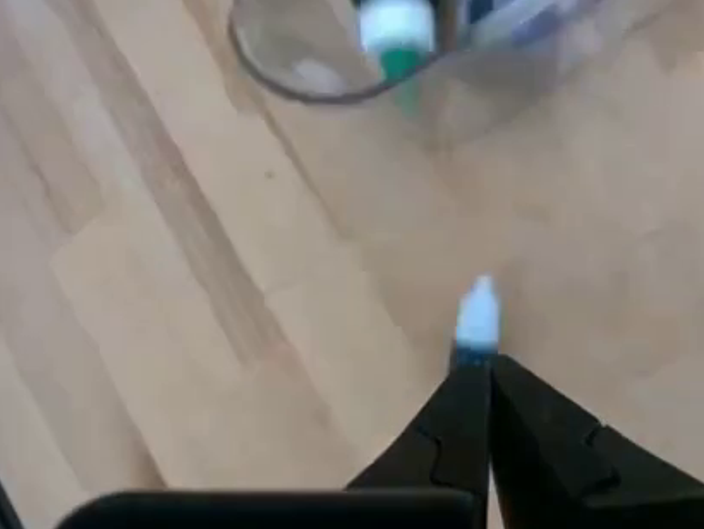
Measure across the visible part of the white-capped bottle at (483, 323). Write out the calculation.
Real size ≈ 1.6 cm
Opposite edges: (457, 318), (499, 327)
Size in the image = √((499 - 457)² + (327 - 318)²) = 43 px
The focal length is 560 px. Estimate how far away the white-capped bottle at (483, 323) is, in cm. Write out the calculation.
Depth = focal length × real size / size in the image = 560 × 1.6 / 43 = 20.8 cm
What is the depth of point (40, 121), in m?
0.257
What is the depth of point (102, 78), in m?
0.247
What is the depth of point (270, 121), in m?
0.230
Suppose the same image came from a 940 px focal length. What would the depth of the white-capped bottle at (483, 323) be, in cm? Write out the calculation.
Depth = focal length × real size / size in the image = 940 × 1.6 / 43 = 35.0 cm
